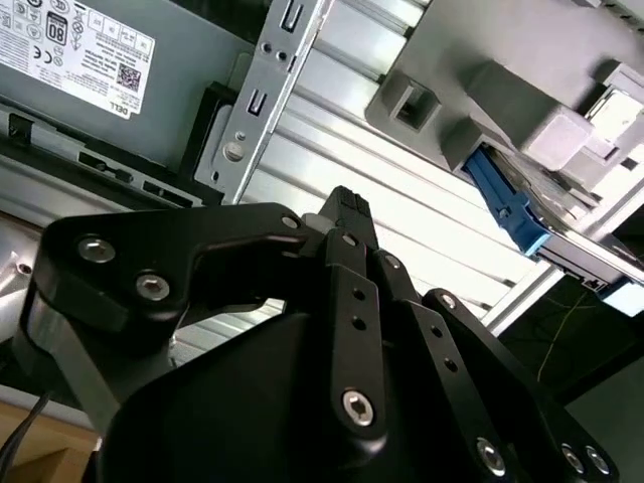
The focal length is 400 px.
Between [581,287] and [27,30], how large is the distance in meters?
1.645

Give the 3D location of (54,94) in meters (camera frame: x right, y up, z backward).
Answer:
(-0.130, 0.071, -0.192)

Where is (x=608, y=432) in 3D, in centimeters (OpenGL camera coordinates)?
(114.0, -76.4, -156.2)

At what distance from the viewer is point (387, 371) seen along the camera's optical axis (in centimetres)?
8.7

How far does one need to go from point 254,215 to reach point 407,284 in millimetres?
49

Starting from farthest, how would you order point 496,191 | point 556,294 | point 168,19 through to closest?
point 556,294 > point 496,191 > point 168,19

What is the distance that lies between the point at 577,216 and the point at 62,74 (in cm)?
31.2

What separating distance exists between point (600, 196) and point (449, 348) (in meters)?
0.376

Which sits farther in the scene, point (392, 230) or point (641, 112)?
point (392, 230)

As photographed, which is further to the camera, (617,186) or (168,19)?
(617,186)

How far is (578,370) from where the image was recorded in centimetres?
164.3

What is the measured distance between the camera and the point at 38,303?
0.243 feet

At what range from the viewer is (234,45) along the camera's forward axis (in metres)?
0.176

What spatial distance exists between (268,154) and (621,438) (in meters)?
1.855

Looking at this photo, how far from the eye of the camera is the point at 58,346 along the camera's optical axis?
73 millimetres

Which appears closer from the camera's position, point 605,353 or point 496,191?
point 496,191

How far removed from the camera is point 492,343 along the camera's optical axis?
107 mm

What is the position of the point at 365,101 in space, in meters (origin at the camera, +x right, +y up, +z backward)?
(0.038, 0.118, -0.339)

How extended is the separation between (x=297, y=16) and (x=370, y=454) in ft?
0.507

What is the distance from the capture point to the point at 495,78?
0.941 feet

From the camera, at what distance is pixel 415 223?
40.4cm

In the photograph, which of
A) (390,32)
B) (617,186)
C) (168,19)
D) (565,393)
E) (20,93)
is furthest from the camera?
(565,393)

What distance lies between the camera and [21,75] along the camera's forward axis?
18.8 centimetres
